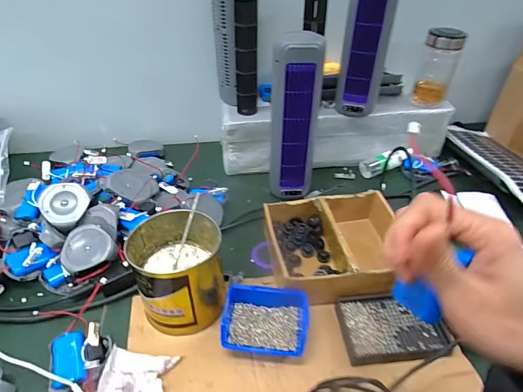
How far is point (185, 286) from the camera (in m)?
0.444
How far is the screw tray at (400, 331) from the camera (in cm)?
48.6
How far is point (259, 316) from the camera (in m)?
0.456
